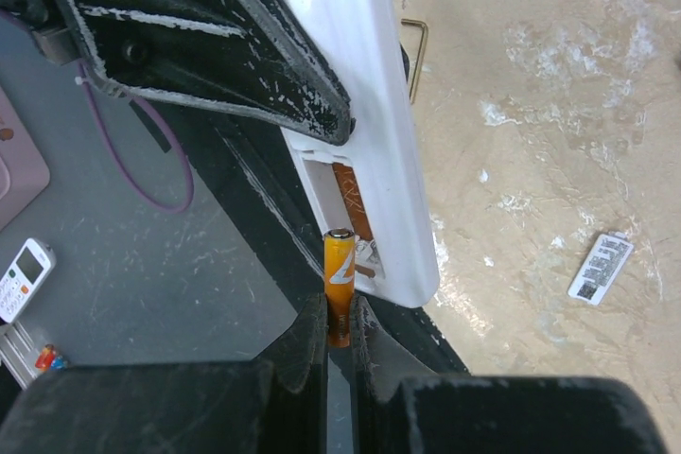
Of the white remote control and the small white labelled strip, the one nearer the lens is the white remote control.
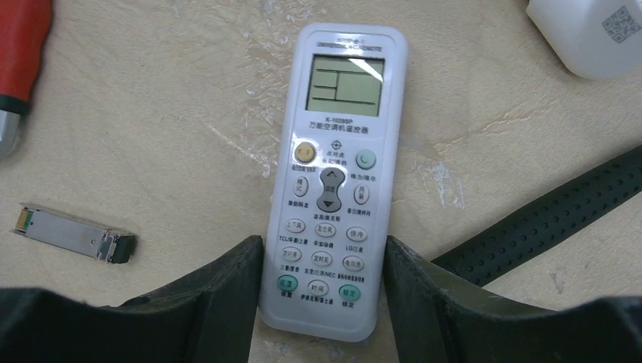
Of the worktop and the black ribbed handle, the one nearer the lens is the black ribbed handle.
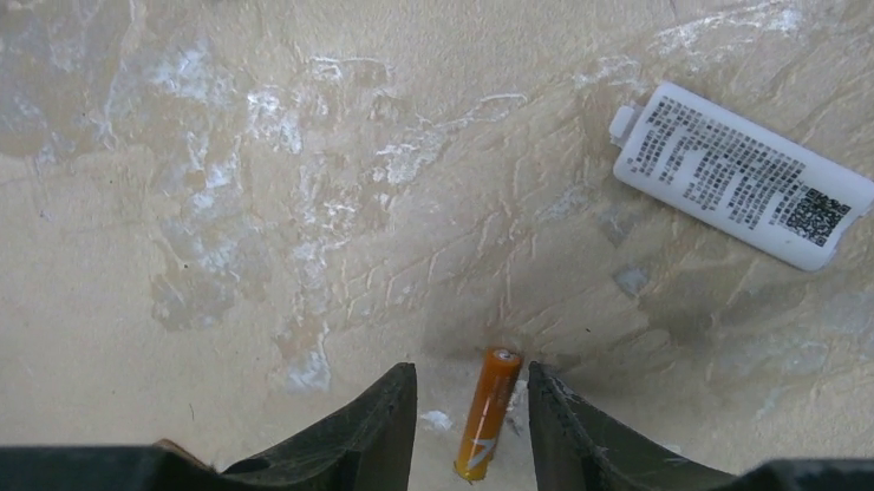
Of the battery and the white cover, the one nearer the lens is the white cover.
